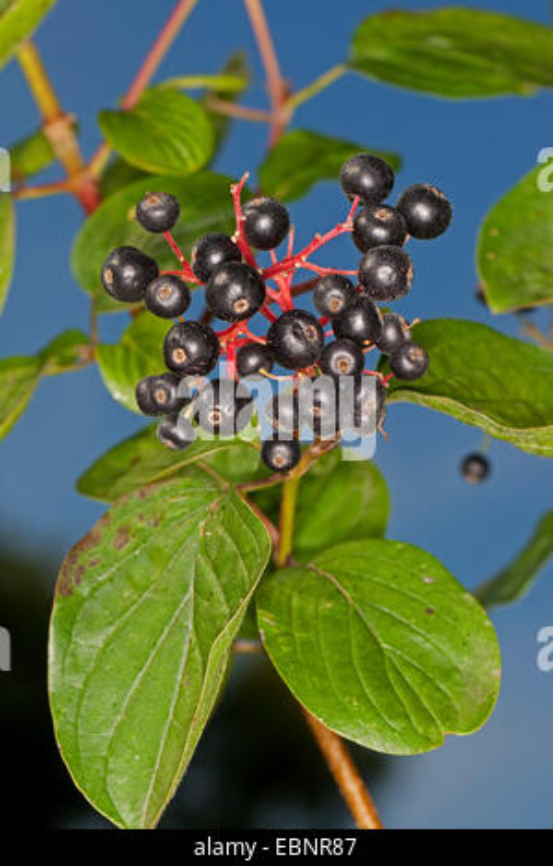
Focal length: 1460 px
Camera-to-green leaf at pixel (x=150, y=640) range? 0.183 meters
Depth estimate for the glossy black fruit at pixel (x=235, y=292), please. 0.168 meters
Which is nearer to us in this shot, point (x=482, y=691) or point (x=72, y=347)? point (x=482, y=691)
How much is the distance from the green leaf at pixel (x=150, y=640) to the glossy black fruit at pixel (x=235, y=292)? 0.046 meters
